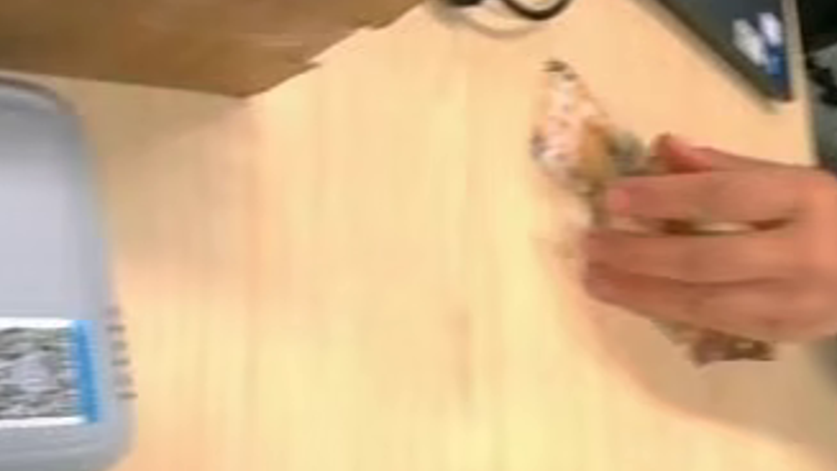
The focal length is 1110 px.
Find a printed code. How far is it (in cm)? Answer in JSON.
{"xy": [21, 349], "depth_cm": 23.1}
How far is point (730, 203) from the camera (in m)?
0.45
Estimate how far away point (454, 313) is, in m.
0.39
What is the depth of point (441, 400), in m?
0.38
